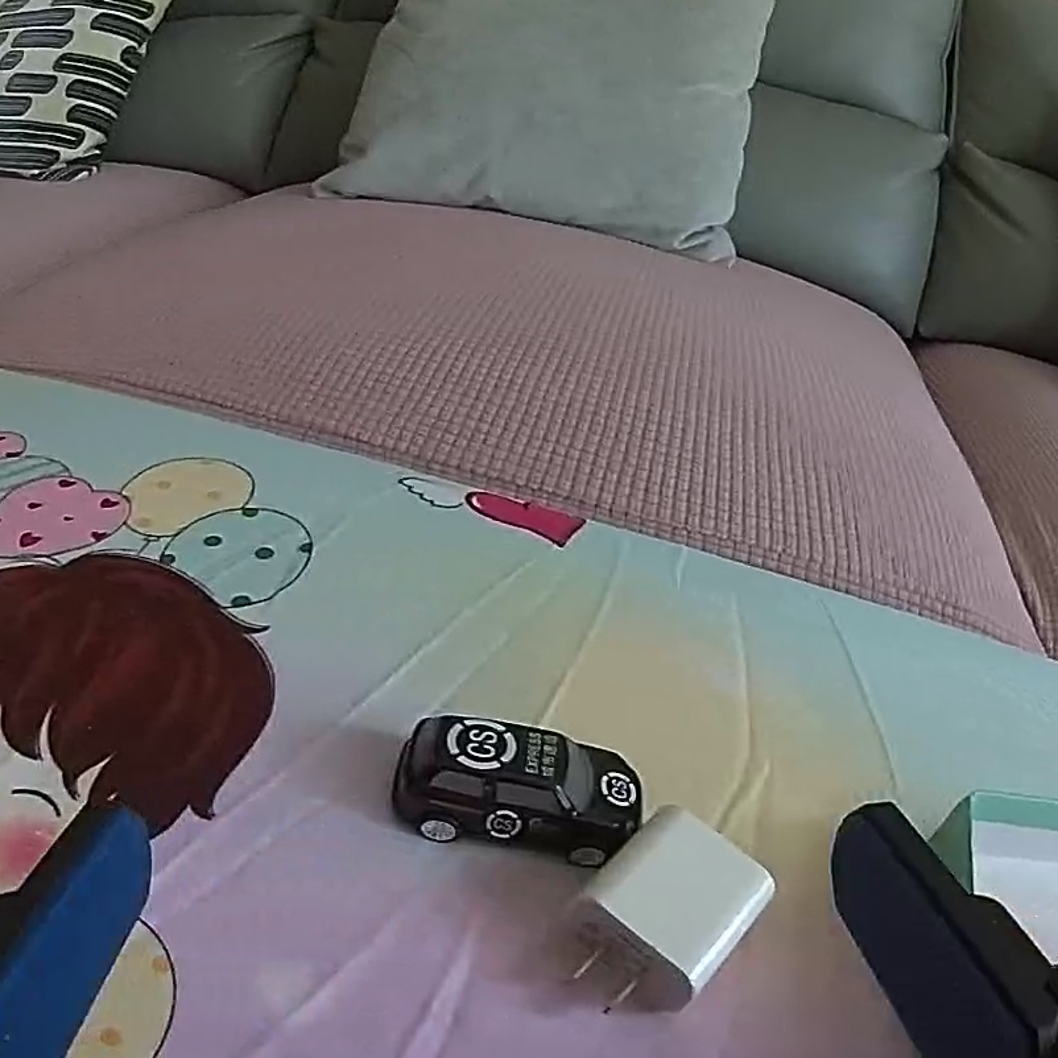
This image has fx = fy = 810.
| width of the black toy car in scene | 3.4 cm |
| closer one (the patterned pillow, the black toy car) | the black toy car |
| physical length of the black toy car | 7.2 cm |
